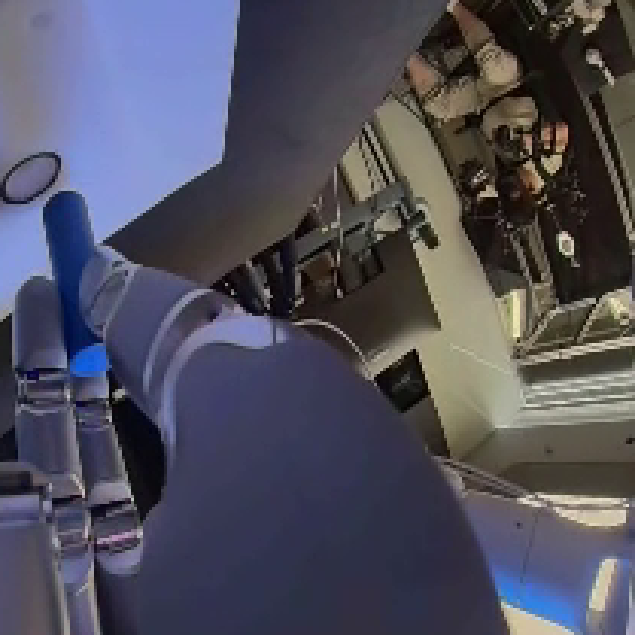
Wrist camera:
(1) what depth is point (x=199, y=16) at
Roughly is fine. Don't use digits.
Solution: Twelve centimetres.
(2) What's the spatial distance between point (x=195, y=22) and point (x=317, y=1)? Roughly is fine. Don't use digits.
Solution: Seven centimetres.
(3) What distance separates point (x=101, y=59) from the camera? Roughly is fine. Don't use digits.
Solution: Ten centimetres.
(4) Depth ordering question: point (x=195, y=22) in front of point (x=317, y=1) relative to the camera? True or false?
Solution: True.
